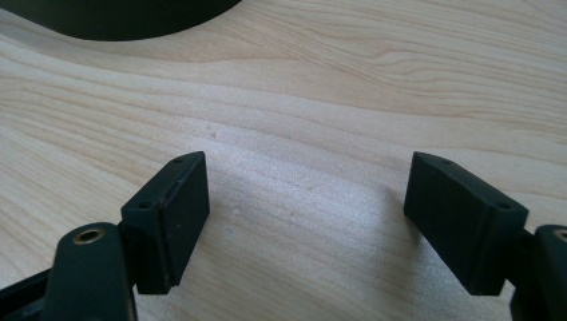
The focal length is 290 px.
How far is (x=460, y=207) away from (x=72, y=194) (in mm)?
124

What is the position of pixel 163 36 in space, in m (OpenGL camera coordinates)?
(-0.060, 0.062, -0.145)

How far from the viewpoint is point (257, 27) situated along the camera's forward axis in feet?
0.487

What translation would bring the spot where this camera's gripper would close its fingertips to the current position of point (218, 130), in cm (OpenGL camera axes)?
(-3.5, 1.9, -0.7)

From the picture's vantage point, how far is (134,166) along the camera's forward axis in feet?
0.367

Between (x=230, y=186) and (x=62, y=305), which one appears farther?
(x=230, y=186)

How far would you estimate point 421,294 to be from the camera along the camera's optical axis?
3.56 inches

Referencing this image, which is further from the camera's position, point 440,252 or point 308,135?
point 308,135

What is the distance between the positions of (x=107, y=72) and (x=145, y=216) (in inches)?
4.11

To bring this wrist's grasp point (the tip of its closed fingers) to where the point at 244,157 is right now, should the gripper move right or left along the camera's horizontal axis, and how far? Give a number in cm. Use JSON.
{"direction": "left", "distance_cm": 2.4}

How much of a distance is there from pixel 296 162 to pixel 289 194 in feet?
0.044

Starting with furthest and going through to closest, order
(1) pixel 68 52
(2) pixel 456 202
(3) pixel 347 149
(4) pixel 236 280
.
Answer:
(1) pixel 68 52, (3) pixel 347 149, (4) pixel 236 280, (2) pixel 456 202

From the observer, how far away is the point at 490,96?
0.127 m

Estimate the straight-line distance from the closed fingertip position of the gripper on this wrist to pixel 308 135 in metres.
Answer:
0.017

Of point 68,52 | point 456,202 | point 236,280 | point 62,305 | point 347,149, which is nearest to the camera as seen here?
point 62,305

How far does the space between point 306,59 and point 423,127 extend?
6.1cm

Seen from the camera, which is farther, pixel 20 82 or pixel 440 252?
pixel 20 82

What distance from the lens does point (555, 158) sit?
0.369 ft

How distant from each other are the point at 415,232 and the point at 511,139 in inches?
2.36

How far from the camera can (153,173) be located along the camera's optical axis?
0.361 ft

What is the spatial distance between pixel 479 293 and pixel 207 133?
10.1 centimetres

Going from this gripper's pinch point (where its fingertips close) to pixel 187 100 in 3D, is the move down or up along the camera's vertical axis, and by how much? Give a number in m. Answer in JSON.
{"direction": "up", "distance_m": 0.032}

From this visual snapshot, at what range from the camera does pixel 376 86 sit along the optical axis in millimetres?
130

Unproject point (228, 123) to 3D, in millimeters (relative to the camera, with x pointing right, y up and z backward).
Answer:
(-23, 15, -121)

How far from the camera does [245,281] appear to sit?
0.093 m

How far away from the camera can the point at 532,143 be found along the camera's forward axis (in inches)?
4.56

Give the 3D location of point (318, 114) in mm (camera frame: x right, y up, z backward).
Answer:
(15, 19, -123)
